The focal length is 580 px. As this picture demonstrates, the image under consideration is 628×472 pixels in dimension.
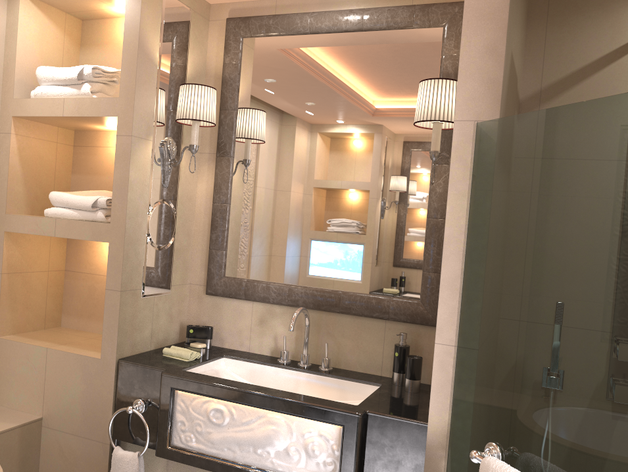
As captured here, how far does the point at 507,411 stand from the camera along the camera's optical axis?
132 inches

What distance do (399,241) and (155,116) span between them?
46.2 inches

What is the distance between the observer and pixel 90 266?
9.63 ft

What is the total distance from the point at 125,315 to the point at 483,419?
203 centimetres

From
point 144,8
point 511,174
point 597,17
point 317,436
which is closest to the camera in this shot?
point 317,436

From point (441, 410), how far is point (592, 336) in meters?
2.27

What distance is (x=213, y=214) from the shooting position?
9.08 feet

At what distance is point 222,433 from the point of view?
2.18 m

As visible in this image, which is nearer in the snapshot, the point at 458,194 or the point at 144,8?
the point at 458,194

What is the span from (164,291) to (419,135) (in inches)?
52.4

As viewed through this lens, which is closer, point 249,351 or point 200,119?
point 200,119

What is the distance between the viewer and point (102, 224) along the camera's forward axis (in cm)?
243

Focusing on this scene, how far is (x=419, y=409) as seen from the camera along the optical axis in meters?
2.05

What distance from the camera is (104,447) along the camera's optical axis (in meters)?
2.42

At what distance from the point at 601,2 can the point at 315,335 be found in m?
1.74

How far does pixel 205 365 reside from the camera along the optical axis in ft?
8.16

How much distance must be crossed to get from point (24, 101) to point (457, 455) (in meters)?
2.74

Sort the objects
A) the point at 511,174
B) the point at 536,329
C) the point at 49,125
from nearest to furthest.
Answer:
1. the point at 49,125
2. the point at 536,329
3. the point at 511,174

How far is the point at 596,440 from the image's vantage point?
130 inches

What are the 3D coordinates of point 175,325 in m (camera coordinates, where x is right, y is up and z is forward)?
(-0.66, -0.43, 2.77)

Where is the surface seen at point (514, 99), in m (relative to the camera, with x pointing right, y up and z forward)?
(0.70, 0.47, 2.03)

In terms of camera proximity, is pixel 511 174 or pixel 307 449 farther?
pixel 511 174

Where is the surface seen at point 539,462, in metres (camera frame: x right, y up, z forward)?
(1.26, -1.26, 3.25)
